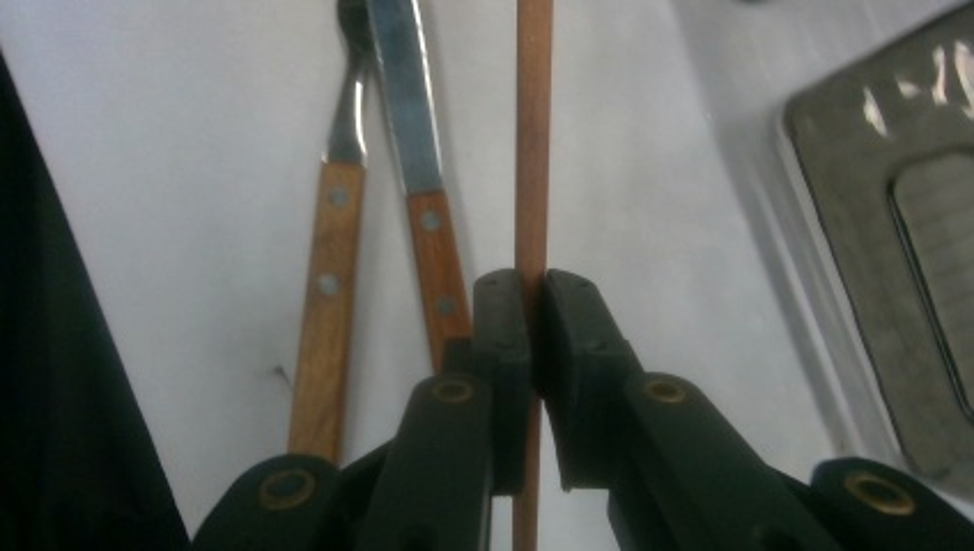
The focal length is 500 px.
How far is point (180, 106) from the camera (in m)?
0.16
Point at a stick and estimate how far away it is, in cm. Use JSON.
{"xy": [538, 63], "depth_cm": 8.1}
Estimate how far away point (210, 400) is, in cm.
16.2
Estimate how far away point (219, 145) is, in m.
0.16
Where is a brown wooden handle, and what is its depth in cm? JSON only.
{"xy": [315, 409], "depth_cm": 15.3}
